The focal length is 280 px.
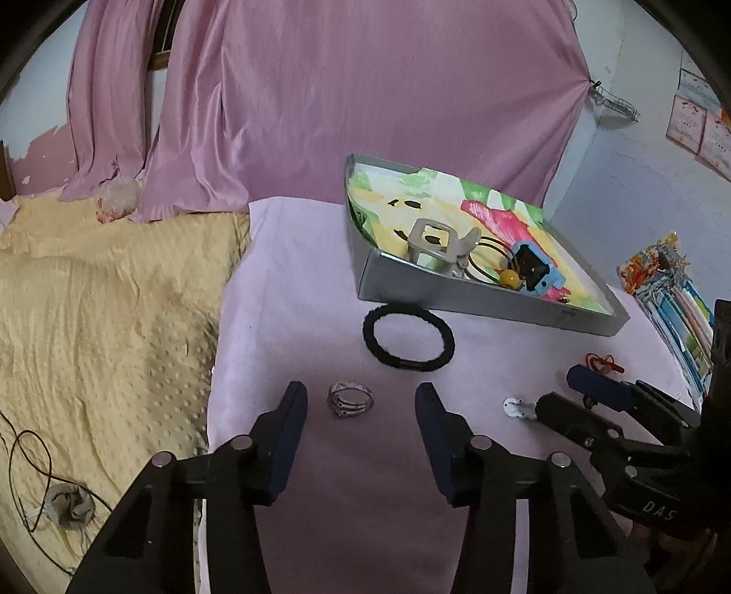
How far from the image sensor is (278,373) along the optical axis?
126mm

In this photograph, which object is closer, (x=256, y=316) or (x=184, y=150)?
(x=256, y=316)

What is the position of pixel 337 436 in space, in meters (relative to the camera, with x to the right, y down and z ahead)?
(-0.010, 0.051, 0.113)

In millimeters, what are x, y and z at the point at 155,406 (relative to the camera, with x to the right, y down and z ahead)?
(-275, 118, 287)

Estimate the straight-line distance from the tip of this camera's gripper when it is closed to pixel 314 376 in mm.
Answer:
23

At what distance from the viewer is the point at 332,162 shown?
0.798 m

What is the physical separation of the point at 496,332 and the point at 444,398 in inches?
3.06

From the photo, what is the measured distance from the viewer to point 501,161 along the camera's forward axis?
86.5cm

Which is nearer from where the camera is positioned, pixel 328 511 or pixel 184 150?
pixel 328 511

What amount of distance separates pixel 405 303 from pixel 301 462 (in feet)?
0.379

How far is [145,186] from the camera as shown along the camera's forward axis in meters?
0.633

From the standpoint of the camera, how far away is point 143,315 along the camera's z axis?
38.2 cm

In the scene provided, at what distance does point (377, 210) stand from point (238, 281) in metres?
0.165

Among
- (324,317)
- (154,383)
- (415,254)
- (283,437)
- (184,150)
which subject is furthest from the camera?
(184,150)

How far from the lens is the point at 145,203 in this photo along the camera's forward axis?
1.951 ft

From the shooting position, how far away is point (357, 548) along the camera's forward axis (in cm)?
8.0

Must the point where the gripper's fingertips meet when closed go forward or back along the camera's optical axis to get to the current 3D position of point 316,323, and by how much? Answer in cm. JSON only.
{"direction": "forward", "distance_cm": 2.3}

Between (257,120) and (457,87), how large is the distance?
2.189 ft

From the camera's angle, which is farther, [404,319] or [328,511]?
[404,319]

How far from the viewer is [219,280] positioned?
48.4cm

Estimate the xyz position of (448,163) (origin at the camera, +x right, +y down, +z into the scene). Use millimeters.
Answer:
(316, -562, 875)

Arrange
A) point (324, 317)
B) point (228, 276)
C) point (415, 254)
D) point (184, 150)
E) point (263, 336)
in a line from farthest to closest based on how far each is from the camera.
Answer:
1. point (184, 150)
2. point (228, 276)
3. point (415, 254)
4. point (324, 317)
5. point (263, 336)

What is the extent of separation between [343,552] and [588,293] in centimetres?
41.1

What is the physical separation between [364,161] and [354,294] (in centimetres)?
23.8

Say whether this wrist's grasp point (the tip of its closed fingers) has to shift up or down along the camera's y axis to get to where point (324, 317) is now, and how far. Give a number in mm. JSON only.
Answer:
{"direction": "up", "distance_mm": 35}

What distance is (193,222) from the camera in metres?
0.550

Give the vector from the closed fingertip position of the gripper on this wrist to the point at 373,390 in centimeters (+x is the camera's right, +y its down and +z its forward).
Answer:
(0.6, 0.0, 0.3)
